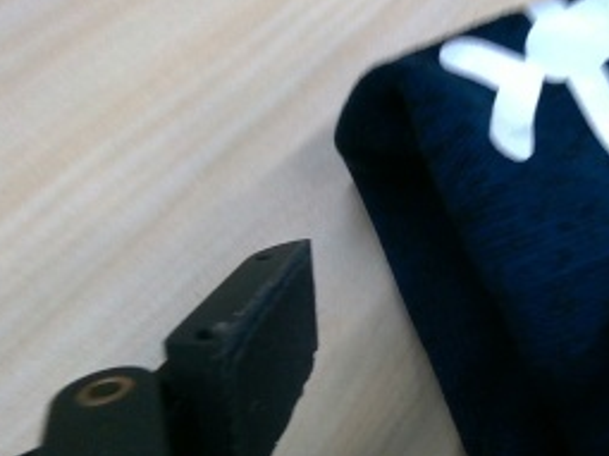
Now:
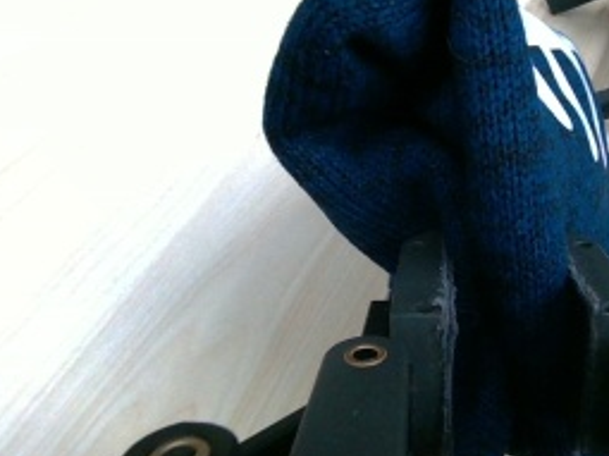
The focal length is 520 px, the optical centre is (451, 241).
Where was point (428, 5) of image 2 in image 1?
moved
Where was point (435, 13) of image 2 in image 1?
moved
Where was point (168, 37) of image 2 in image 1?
out of view
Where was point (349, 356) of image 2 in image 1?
on the gripper
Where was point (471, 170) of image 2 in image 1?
moved
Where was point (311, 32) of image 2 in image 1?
moved
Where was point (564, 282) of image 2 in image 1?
on the gripper
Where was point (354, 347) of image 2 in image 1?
on the gripper
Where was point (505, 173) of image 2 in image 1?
moved
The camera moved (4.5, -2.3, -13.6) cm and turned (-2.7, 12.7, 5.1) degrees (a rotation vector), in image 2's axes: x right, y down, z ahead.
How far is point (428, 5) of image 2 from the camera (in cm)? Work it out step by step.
Match in image 1: it moved, so can't triangulate
Depth by eye: about 9.6 cm
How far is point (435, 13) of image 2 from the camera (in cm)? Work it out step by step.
Match in image 1: it moved, so can't triangulate
Depth by eye: about 9.7 cm
